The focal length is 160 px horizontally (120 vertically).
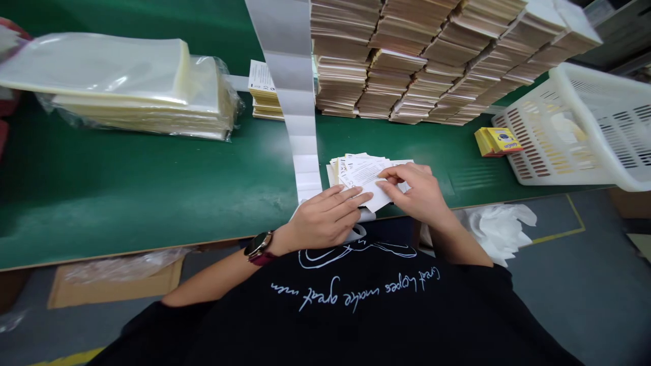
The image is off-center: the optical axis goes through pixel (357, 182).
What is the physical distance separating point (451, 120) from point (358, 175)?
351 mm

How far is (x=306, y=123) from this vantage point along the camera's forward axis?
0.238 metres

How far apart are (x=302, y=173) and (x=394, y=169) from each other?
0.162m

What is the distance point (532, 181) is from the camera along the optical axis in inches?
16.03

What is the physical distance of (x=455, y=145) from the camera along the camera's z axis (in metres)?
0.413

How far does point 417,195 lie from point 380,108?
0.890ft

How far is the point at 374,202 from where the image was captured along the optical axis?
239 mm

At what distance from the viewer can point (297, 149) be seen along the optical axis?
27.3 cm

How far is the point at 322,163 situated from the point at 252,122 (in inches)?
6.19

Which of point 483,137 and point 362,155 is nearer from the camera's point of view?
point 362,155

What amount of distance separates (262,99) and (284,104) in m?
0.075

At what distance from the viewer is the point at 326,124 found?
327 millimetres

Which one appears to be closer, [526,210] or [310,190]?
[310,190]

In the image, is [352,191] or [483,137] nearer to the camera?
[352,191]

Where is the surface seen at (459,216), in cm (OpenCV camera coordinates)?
(33.0, 14.4, 51.6)

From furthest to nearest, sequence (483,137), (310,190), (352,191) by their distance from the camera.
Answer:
1. (483,137)
2. (310,190)
3. (352,191)

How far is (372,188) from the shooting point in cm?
24.3

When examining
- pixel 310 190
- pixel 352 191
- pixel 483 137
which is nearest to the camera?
pixel 352 191

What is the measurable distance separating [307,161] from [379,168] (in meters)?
0.129

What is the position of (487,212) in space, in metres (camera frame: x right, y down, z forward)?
(0.369, 0.114, 0.454)

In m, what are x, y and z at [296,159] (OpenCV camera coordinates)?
(-0.107, -0.054, 0.281)

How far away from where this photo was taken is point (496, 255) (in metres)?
0.500

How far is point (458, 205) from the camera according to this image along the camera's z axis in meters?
0.372
